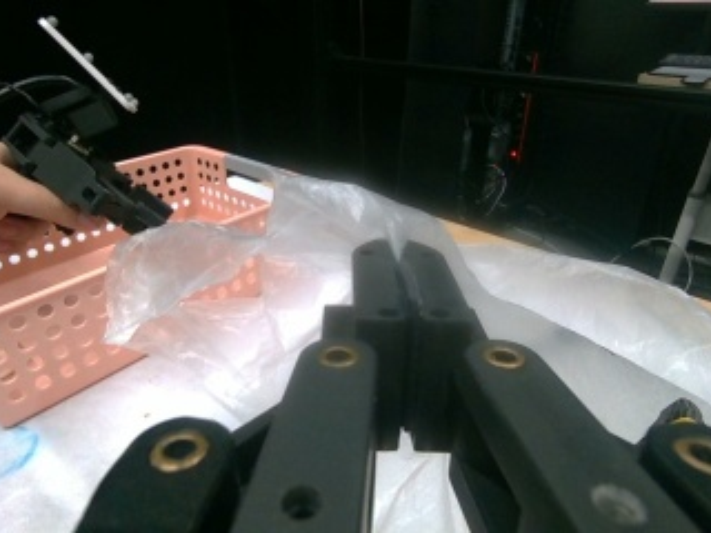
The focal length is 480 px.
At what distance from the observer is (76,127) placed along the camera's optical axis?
1.150 feet

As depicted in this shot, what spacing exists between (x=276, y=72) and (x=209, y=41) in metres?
0.218

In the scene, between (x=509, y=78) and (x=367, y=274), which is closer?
(x=367, y=274)

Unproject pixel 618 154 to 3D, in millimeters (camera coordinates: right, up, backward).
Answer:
(884, 377, -1615)

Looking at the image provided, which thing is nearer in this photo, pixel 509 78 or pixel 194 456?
pixel 194 456

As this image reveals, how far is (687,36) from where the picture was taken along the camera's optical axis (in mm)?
1512

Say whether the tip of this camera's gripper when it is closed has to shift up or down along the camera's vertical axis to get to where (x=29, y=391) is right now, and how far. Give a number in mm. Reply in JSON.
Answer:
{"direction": "down", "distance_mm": 70}

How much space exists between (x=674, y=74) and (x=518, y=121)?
2.787 feet

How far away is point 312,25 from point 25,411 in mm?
1298

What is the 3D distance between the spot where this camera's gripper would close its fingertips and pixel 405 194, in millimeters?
1763

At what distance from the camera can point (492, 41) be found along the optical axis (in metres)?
1.835

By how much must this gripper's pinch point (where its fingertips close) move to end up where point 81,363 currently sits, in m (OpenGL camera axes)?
(-0.186, -0.056, -0.198)

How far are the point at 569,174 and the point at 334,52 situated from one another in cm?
96.6

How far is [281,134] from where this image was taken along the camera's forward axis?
1406 millimetres

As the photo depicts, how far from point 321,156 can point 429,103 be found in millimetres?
488

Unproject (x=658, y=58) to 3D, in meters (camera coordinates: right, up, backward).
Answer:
(1.003, 0.688, -1.585)

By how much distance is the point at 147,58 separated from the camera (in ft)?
3.464

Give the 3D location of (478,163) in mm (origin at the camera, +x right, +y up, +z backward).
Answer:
(495, 416, -1942)

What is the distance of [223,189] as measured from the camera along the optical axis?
520 mm

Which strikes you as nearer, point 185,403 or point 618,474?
point 618,474

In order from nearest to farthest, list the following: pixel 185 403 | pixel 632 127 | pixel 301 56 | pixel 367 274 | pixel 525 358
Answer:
pixel 525 358
pixel 367 274
pixel 185 403
pixel 301 56
pixel 632 127

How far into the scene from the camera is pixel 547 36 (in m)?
1.817

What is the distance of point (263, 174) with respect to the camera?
0.469 metres

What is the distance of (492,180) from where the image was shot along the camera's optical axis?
1967mm

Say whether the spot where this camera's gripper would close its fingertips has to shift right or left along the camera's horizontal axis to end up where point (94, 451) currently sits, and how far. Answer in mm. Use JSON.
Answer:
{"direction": "left", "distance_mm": 159}

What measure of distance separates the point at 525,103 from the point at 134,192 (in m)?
1.744

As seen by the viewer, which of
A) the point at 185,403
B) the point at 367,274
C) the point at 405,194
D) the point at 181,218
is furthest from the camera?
the point at 405,194
